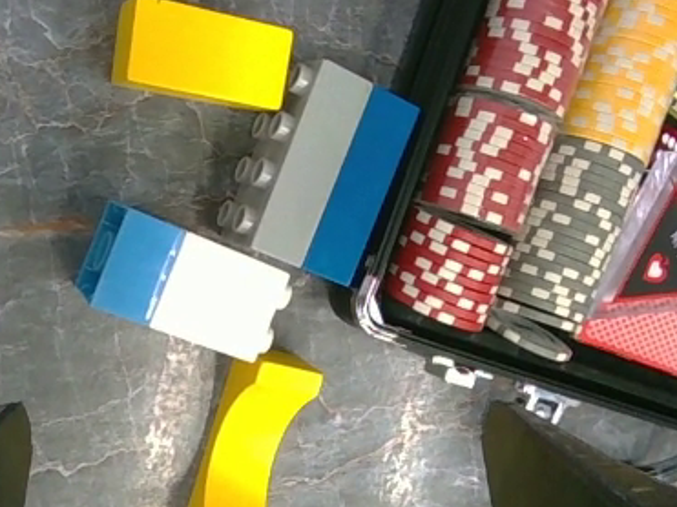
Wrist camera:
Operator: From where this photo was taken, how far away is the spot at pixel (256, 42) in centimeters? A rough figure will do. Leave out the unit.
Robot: 25
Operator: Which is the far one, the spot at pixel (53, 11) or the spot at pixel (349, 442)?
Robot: spot at pixel (349, 442)
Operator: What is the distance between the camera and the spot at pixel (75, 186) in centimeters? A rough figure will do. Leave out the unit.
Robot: 25
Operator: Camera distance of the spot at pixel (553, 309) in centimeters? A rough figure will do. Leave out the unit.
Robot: 29
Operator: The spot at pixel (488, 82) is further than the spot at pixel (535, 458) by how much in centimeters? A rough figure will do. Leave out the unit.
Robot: 15
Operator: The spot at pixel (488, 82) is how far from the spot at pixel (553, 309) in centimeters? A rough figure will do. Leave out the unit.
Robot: 8
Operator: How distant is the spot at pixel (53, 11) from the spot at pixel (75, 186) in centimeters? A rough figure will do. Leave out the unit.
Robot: 5
